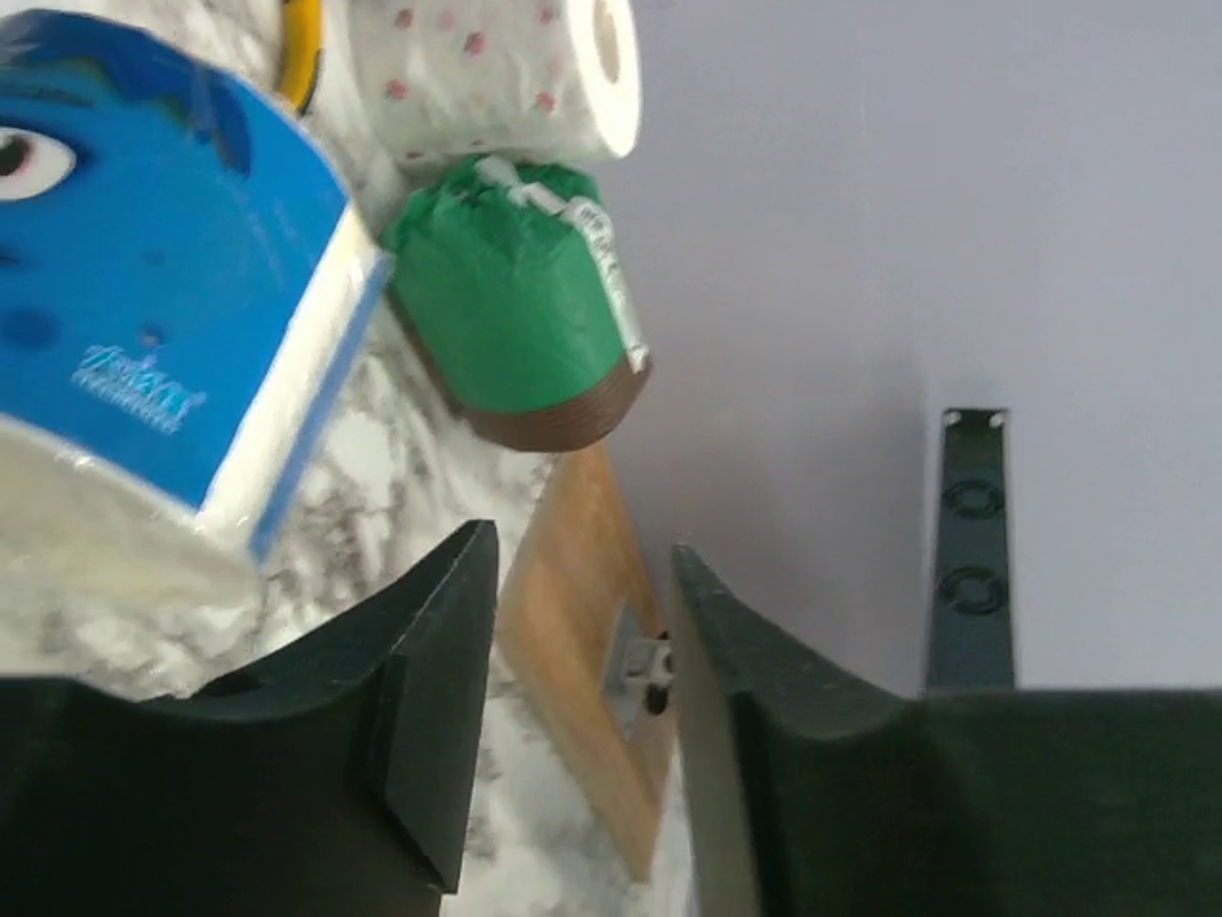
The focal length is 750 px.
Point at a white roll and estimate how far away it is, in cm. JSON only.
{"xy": [531, 81], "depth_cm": 34.3}
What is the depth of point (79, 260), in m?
0.14
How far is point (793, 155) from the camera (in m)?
0.49
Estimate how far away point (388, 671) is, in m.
0.08
